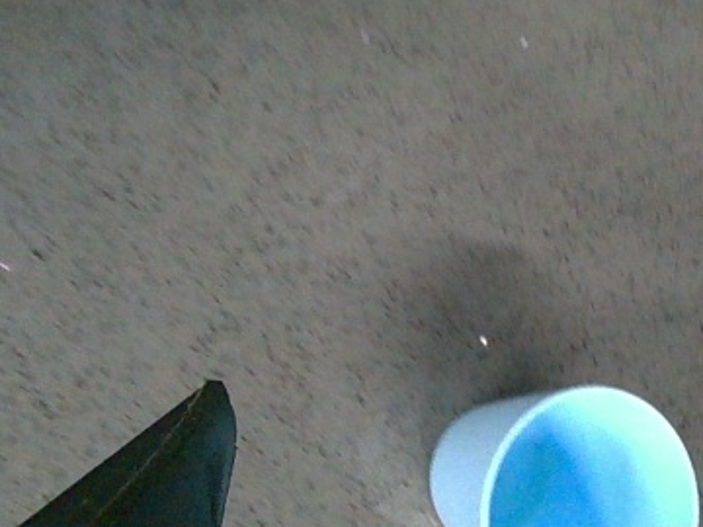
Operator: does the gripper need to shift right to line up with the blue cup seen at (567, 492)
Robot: yes
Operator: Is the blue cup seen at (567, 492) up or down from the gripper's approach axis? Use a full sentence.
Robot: For pointing at the blue cup seen at (567, 492), the required vertical shift in the gripper's frame is down.
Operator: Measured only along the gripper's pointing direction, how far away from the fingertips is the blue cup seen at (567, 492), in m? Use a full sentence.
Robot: The forward distance from the fingertips along the tool axis to the blue cup seen at (567, 492) is 0.137 m.
